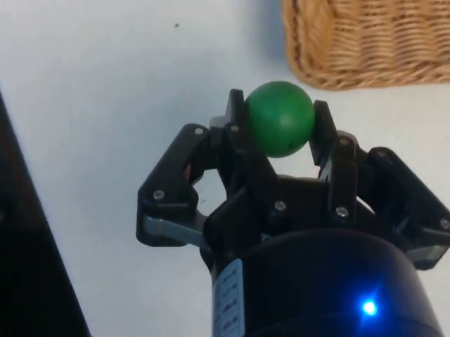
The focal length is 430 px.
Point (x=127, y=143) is 0.0 cm above the table.
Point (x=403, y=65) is 5.2 cm above the table.
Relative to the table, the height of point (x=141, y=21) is 0.0 cm.
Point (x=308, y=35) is 5.3 cm above the table.
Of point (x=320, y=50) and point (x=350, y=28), point (x=320, y=50) is higher.
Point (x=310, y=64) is 5.9 cm above the table.
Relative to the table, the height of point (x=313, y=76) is 6.1 cm.
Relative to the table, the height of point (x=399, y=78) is 5.9 cm.
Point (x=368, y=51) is 3.6 cm above the table.
